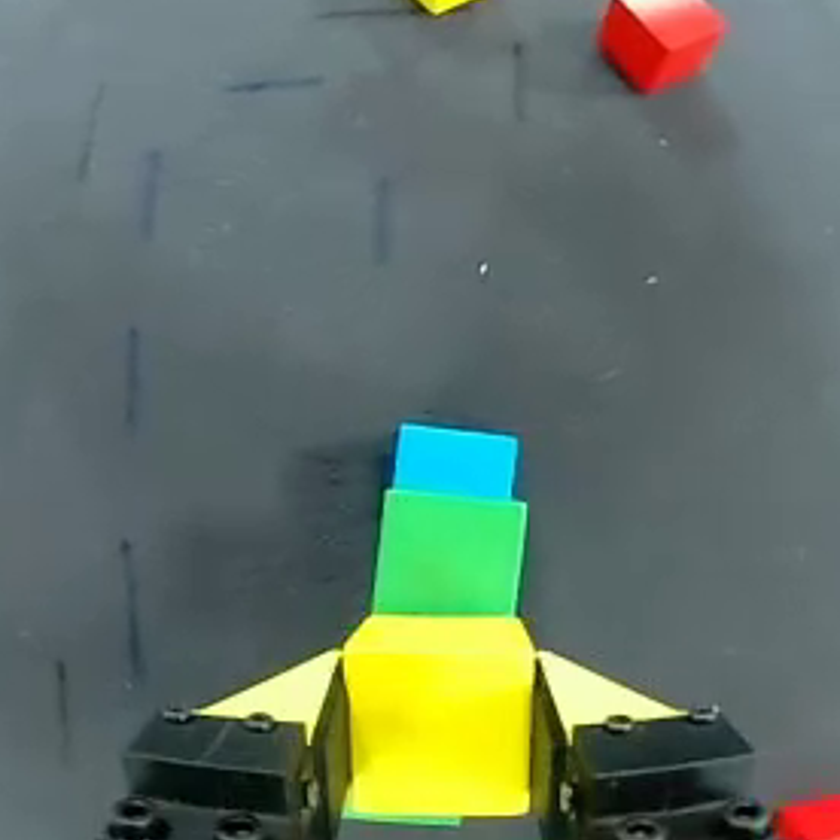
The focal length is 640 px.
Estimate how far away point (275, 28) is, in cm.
20.8
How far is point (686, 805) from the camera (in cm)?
7.0
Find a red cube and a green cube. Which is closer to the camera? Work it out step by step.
Red cube: pixel (661, 31), depth ≈ 17.3 cm
Green cube: pixel (451, 549), depth ≈ 13.1 cm
Comparison: 13.1 < 17.3
Answer: green cube
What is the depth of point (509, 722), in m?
0.10
